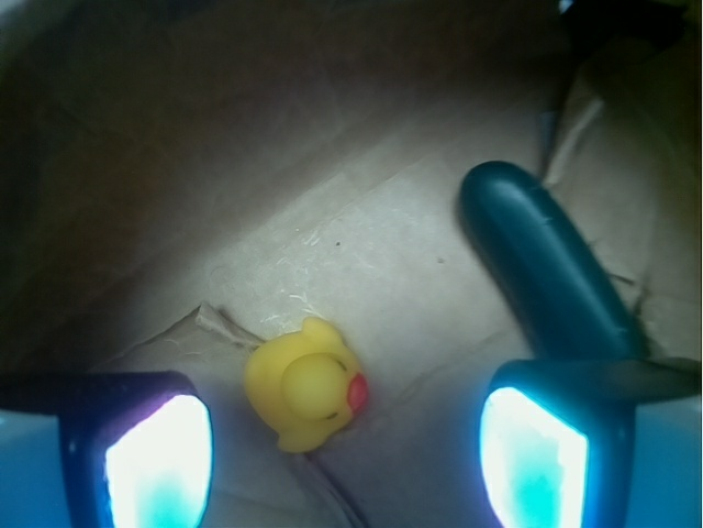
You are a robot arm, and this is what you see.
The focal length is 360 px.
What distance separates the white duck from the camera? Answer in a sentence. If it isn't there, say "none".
none
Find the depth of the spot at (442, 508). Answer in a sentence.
The spot at (442, 508) sits 11cm from the camera.
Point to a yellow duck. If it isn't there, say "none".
(308, 384)
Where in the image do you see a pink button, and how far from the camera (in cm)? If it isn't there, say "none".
none
